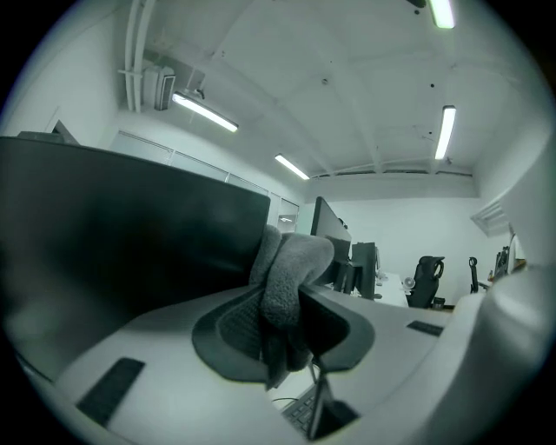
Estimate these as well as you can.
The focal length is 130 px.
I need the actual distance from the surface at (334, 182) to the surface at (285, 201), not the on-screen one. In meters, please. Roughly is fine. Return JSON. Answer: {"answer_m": 1.7}
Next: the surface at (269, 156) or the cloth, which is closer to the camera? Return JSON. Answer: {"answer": "cloth"}
